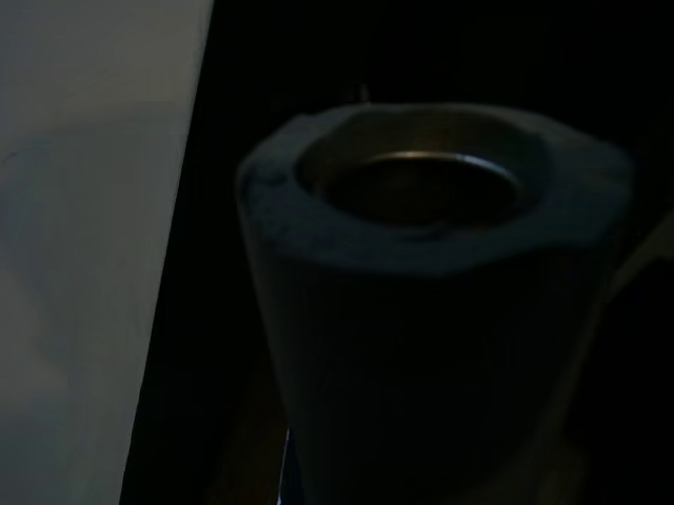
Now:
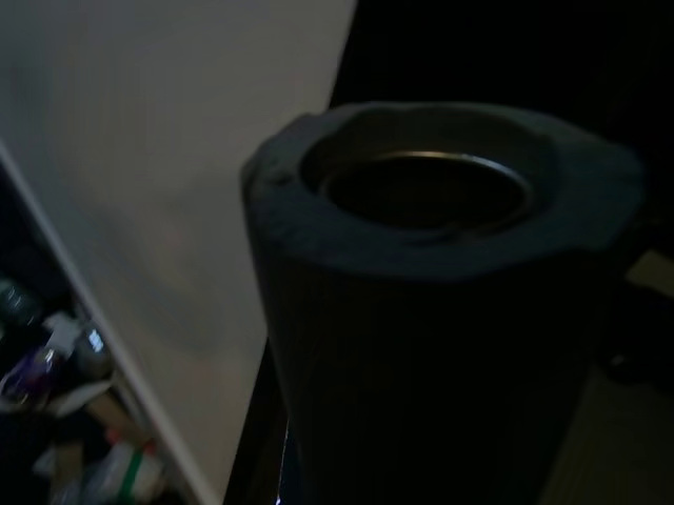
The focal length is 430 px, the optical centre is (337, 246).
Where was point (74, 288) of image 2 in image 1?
out of view
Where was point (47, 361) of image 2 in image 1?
out of view
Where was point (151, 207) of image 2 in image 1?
out of view
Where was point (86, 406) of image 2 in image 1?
out of view
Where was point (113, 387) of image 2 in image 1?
out of view
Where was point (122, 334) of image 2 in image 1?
out of view
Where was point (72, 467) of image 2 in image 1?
out of view
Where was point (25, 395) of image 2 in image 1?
out of view
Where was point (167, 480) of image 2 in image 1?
out of view
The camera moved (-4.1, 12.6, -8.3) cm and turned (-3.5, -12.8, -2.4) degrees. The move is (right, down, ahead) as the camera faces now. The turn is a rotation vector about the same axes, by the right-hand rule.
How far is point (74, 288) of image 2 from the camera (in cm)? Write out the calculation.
In image 1: out of view, so can't triangulate
Estimated depth ~ 90.3 cm
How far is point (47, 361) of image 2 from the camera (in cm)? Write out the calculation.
In image 1: out of view, so can't triangulate
Estimated depth ~ 78.2 cm
